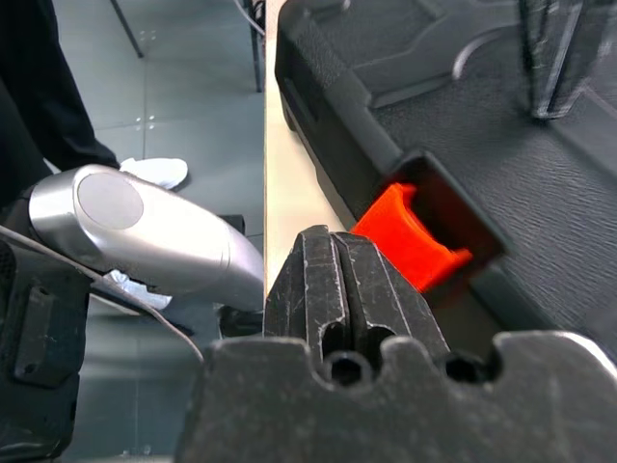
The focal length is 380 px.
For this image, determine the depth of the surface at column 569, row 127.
12.2 cm
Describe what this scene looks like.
A dark gripper reaches in from the bottom of the view, close to a black textured case with a bright orange piece on it, resting on a light-coloured surface. To the left is a rounded silver and white machine part with a cable nearby. Behind it are a grey tiled floor and someone in dark trousers and white shoes.
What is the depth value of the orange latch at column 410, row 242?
11.3 cm
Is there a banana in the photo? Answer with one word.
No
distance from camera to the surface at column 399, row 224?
11.4 cm
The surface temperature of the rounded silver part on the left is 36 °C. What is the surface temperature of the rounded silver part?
36 °C
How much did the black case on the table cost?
The photo doesn't show what the case cost, so I can't tell.
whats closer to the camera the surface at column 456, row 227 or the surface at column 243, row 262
the surface at column 456, row 227
